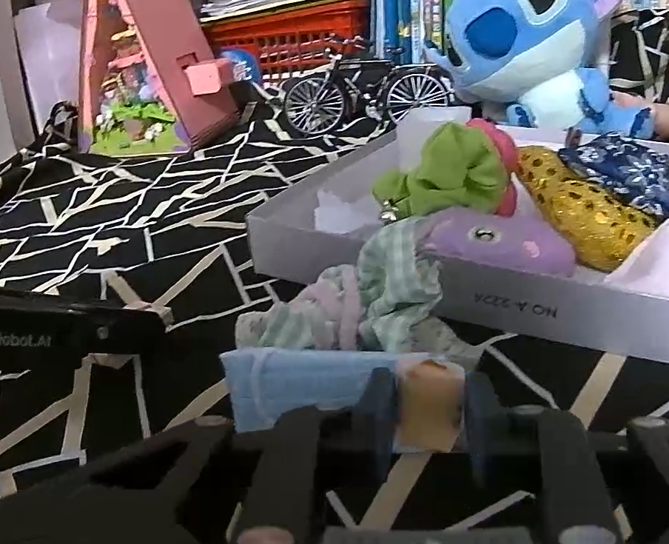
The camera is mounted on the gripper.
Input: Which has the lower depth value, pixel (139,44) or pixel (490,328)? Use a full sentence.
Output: Between pixel (139,44) and pixel (490,328), the one closer to the camera is pixel (490,328).
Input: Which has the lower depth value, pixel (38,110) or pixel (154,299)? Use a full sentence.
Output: Between pixel (38,110) and pixel (154,299), the one closer to the camera is pixel (154,299).
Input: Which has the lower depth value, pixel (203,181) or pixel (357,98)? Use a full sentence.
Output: Between pixel (203,181) and pixel (357,98), the one closer to the camera is pixel (203,181).
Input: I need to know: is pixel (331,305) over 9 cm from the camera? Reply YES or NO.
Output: YES
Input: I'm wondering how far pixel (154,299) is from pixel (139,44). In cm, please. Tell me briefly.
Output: Straight-line distance, pixel (139,44) to pixel (154,299): 38.9 cm.
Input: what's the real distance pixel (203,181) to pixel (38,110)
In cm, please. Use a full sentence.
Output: Taking depth into account, pixel (203,181) and pixel (38,110) are 36.2 cm apart.
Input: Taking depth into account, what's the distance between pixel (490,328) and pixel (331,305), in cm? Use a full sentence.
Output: The segment joining pixel (490,328) and pixel (331,305) has a length of 7.9 cm.
